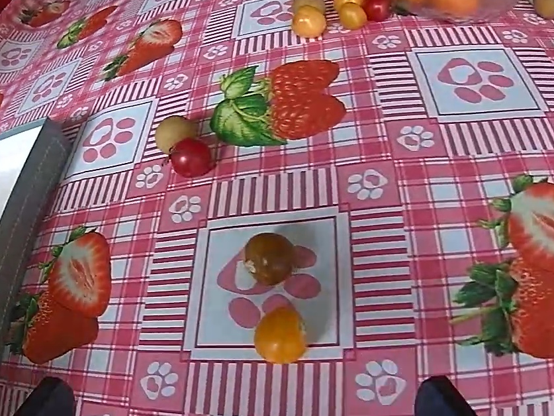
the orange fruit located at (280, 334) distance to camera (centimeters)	15
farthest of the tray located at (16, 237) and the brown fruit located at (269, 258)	tray
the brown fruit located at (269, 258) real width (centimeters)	2
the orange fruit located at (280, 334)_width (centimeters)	2
